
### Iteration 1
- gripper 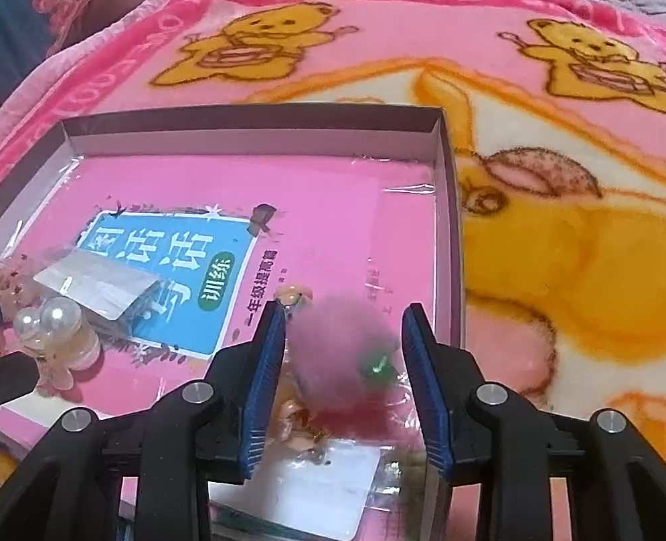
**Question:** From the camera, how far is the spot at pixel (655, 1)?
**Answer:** 43.3 centimetres


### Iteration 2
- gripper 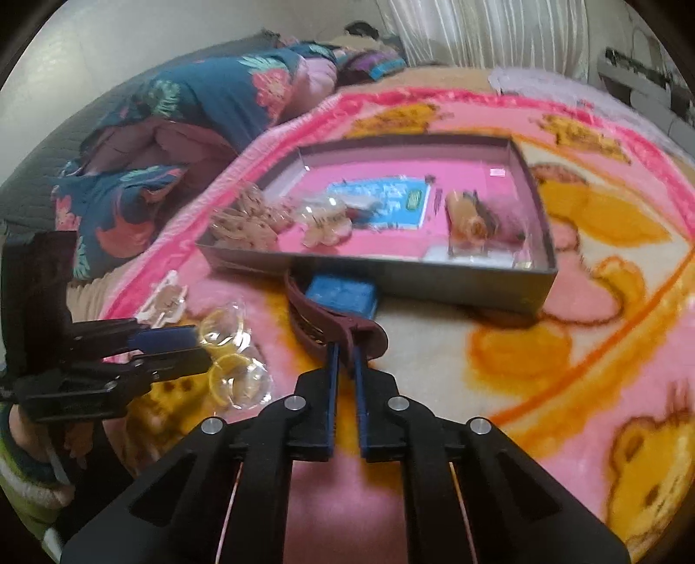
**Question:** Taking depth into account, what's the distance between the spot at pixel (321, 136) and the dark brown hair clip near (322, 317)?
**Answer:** 46.2 centimetres

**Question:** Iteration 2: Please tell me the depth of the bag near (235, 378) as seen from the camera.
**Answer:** 15.1 centimetres


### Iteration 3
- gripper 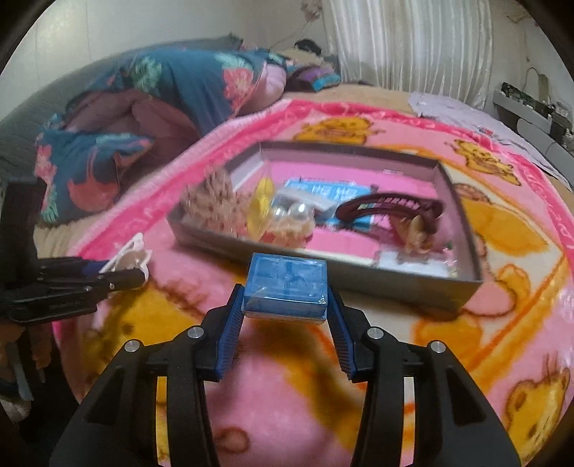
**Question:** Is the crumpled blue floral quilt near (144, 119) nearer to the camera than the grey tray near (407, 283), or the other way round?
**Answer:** the grey tray

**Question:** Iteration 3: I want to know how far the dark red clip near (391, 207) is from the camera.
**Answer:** 18.4 centimetres

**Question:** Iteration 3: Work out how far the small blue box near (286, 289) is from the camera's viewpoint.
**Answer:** 10.2 centimetres

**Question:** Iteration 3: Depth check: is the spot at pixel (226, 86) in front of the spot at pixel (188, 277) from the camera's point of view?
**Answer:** no

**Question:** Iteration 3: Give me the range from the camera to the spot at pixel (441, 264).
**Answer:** 15.7 centimetres

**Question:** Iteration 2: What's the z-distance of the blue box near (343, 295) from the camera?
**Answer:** 16.4 centimetres

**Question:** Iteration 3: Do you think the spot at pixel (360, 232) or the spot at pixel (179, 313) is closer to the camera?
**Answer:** the spot at pixel (179, 313)

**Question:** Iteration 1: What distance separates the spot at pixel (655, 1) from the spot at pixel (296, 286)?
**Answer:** 78.6 centimetres

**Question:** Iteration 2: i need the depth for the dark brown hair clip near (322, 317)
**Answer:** 14.8 centimetres

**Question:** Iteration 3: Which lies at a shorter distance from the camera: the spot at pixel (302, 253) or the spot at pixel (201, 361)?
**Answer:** the spot at pixel (201, 361)

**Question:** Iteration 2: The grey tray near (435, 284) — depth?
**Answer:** 15.2 centimetres

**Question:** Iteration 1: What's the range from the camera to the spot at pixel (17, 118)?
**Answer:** 35.2 centimetres

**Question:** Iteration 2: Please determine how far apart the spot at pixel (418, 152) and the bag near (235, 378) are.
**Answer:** 31.7 centimetres

